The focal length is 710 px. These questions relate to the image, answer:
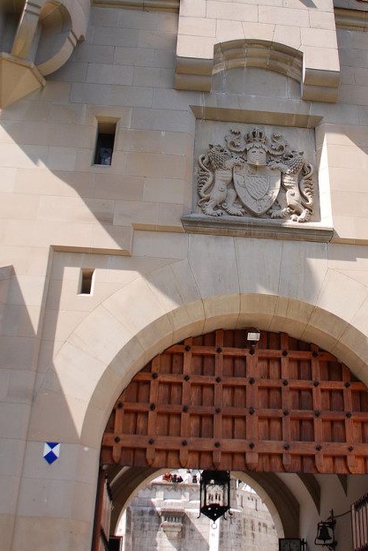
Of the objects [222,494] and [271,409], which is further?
[222,494]

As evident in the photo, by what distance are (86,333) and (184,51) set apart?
4575 mm

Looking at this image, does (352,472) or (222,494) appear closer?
(352,472)

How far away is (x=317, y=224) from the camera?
10.0 metres

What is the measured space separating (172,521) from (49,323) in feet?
71.9

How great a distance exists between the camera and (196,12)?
11.0 m

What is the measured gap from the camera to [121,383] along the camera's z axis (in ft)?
30.9

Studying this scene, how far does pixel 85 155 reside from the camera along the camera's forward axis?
10.2 metres

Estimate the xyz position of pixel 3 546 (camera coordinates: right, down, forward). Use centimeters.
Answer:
(-195, 293, 807)

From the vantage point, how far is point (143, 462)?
372 inches

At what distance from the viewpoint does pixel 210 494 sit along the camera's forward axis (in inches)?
498

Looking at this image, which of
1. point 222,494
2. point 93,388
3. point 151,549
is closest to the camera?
point 93,388

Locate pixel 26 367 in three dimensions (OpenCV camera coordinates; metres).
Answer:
(-1.93, 1.12, 8.91)

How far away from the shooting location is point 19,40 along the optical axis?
33.1ft

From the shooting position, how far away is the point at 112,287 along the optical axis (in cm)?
951

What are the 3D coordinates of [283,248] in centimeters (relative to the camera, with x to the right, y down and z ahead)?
(139, -38, 982)

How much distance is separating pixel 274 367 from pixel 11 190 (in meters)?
4.47

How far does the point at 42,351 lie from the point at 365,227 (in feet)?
15.5

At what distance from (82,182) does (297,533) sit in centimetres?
1273

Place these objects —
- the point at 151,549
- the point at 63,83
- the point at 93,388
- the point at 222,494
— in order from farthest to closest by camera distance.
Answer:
1. the point at 151,549
2. the point at 222,494
3. the point at 63,83
4. the point at 93,388

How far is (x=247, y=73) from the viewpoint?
11.1 meters

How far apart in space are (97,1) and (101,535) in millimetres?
8046
